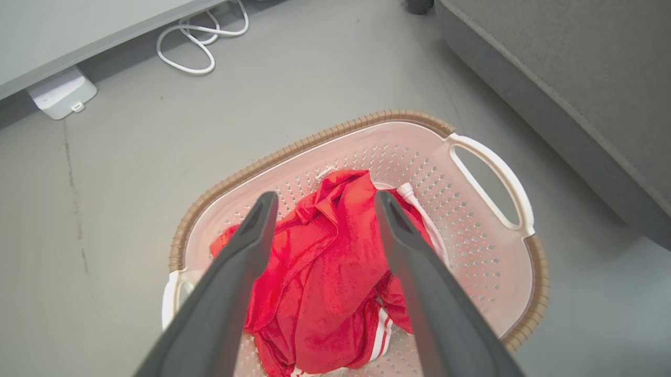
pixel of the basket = (x=314, y=138)
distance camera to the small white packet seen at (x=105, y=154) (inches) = not in the image
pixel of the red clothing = (x=325, y=272)
